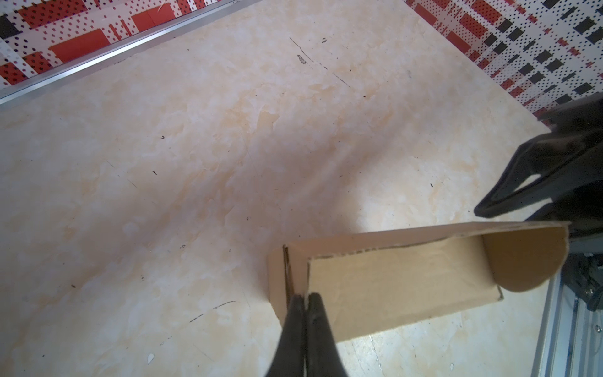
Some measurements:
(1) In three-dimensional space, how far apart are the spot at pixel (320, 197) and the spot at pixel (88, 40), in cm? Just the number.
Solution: 40.9
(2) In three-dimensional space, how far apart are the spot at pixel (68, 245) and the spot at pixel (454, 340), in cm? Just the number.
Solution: 47.0
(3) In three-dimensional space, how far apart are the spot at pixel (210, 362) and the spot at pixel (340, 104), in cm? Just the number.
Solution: 37.7
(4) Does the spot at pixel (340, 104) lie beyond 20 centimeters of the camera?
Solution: Yep.
